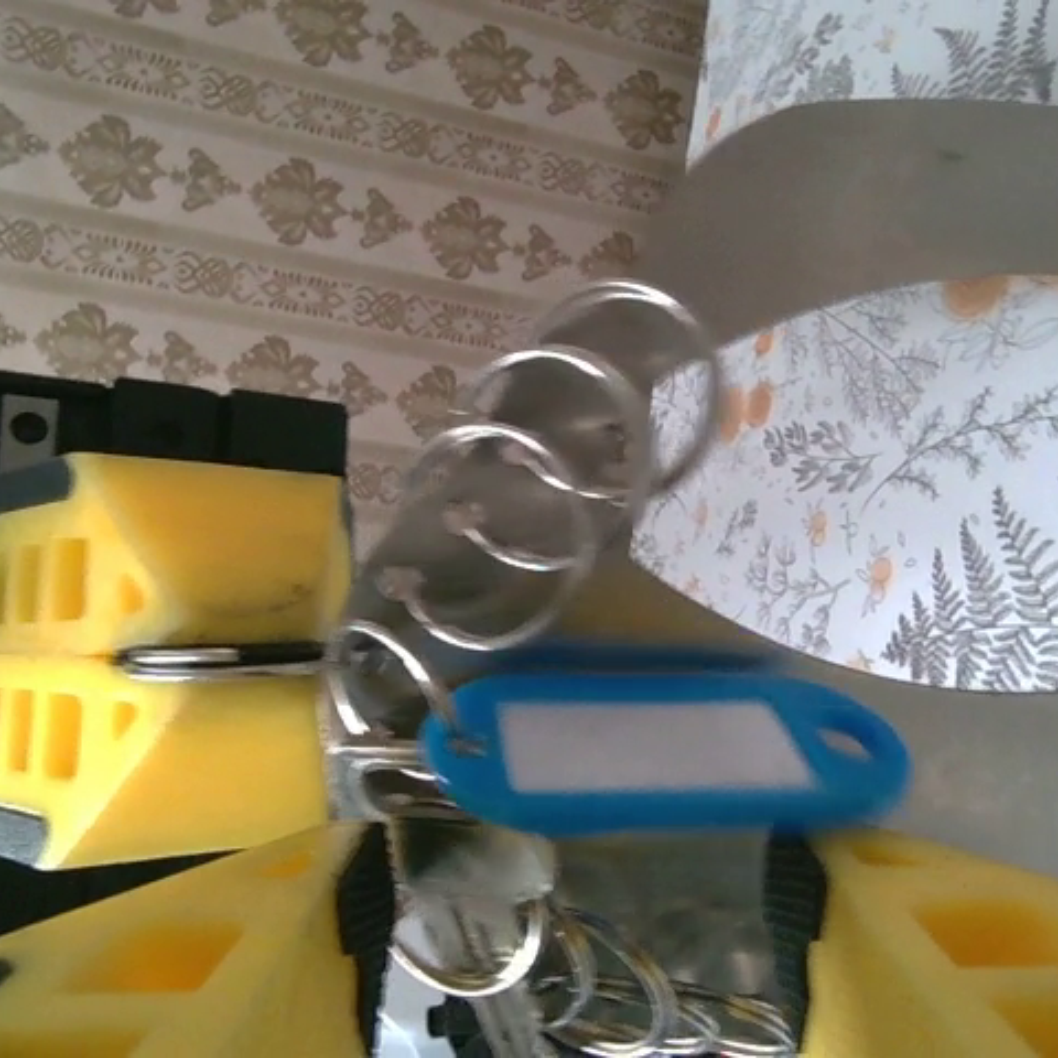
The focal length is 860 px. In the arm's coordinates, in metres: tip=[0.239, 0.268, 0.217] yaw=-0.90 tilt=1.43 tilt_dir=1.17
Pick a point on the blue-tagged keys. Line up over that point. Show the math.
Blue-tagged keys: pixel (662, 765)
Spot straight below the gripper: right of the image
Gap right in the image ≈ 0.019 m (measured parallel to the ground, though from here the point appears left of the landing spot)
Gap up in the image ≈ 0.003 m
Image right, in the arm's axes = (cos(yaw), sin(yaw)) = (cos(-0.90), sin(-0.90)) = (0.622, -0.783)
Image up, in the arm's axes = (-sin(yaw), cos(yaw)) = (0.783, 0.622)
Move = gap right · image right + gap up · image up = 0.019 · (0.622, -0.783) + 0.003 · (0.783, 0.622) = (0.014, -0.013) m
Goal = tip + move = (0.239, 0.268) + (0.014, -0.013) = (0.253, 0.255) m
Distance to move = √(0.014² + (-0.013)²) = 0.019 m
Lined up before moving (within 0.02 m)? 0.019 < 0.02, so yes
